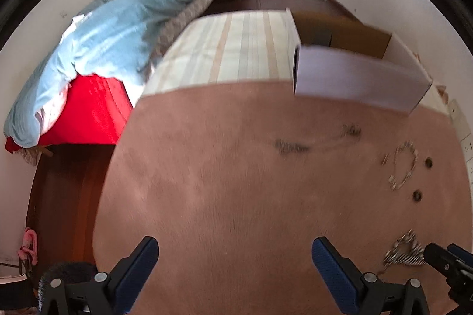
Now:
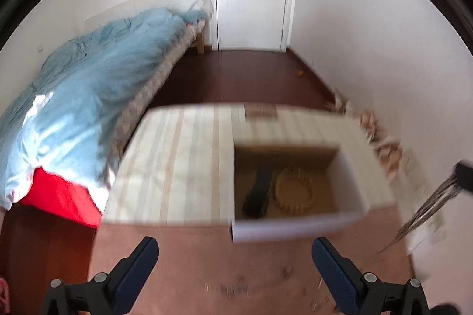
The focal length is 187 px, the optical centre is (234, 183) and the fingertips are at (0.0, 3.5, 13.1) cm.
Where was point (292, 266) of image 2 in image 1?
[361, 126]
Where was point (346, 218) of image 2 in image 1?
[413, 72]
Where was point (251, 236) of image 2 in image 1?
[321, 70]
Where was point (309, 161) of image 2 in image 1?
[366, 48]
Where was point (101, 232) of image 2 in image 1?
[136, 108]
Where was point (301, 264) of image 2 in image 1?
[373, 129]
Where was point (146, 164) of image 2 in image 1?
[194, 47]
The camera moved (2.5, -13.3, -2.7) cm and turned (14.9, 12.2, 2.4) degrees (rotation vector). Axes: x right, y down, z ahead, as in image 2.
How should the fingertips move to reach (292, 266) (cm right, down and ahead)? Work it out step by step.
In image 1: (361, 126)
Lens distortion: too large to triangulate
Depth by eye ≈ 23.3 cm
Right of the camera ≈ 8.2 cm
Down from the camera ≈ 11.6 cm
Offset = (right, down, depth) - fingertips = (8.2, 11.6, 23.3) - (0.0, 3.5, 13.1) = (8.2, 8.1, 10.2) cm
Between the fingers? no
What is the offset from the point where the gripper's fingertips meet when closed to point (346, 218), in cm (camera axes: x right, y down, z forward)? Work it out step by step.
In image 1: (413, 72)
Lens distortion: too large to triangulate
Depth by eye ≈ 20.0 cm
Right of the camera ≈ 13.9 cm
Down from the camera ≈ 4.4 cm
Offset = (right, down, depth) - fingertips = (13.9, 4.4, 20.0) - (0.0, 3.5, 13.1) = (13.9, 0.9, 6.9) cm
Between the fingers? no
